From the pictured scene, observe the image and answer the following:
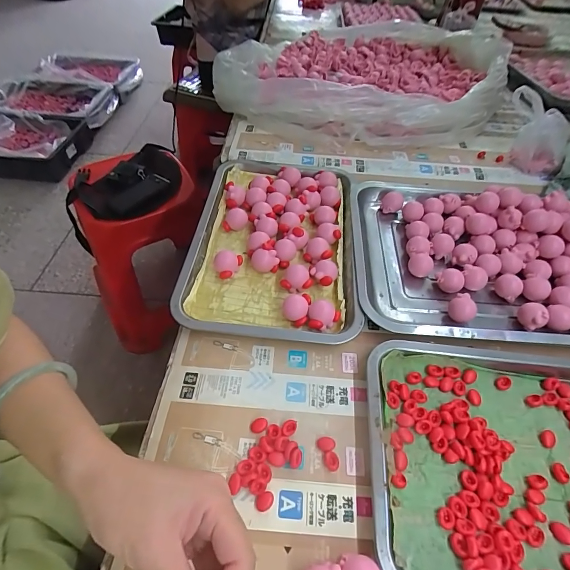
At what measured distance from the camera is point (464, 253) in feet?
1.482

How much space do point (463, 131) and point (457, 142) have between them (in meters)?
0.020

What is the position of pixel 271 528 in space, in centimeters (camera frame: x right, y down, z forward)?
(-1.1, 19.1, 28.0)

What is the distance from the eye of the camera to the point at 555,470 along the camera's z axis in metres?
0.315

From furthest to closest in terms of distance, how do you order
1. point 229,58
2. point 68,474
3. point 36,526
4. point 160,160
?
point 160,160 → point 229,58 → point 36,526 → point 68,474

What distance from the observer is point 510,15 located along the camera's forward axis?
55.21 inches

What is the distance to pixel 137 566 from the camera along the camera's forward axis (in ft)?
0.571

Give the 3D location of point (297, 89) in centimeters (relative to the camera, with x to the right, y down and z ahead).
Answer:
(2.2, -33.9, 61.9)

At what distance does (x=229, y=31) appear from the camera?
4.110ft

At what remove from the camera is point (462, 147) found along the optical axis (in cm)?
64.6

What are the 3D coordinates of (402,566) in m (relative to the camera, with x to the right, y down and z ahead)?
(0.086, 0.207, 0.262)

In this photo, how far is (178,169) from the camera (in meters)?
1.019

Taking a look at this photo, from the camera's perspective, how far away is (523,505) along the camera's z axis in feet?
0.975

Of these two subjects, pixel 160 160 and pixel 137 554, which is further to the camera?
pixel 160 160

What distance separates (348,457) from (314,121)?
542mm

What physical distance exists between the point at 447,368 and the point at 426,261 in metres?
0.138

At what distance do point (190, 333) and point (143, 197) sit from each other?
70.2 cm

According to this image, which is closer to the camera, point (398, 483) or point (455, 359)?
point (398, 483)

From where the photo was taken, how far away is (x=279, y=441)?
0.316 meters

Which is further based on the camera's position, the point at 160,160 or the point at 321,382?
the point at 160,160

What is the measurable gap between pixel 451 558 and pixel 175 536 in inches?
8.67

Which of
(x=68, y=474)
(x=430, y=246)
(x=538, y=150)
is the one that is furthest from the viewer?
(x=538, y=150)

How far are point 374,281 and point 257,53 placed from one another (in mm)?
606
